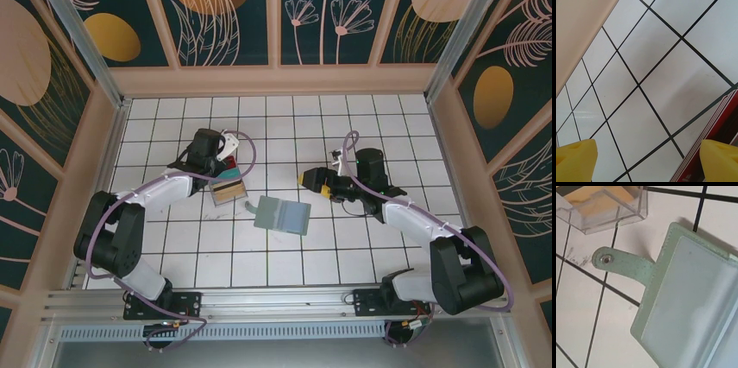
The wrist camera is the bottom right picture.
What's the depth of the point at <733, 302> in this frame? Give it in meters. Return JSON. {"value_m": 0.232}
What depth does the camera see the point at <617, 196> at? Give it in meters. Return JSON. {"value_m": 0.308}
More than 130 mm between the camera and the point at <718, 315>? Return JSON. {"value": true}
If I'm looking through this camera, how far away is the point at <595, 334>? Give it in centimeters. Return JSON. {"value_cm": 35.3}
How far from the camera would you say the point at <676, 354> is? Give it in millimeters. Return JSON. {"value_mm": 262}
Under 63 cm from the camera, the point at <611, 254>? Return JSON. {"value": true}
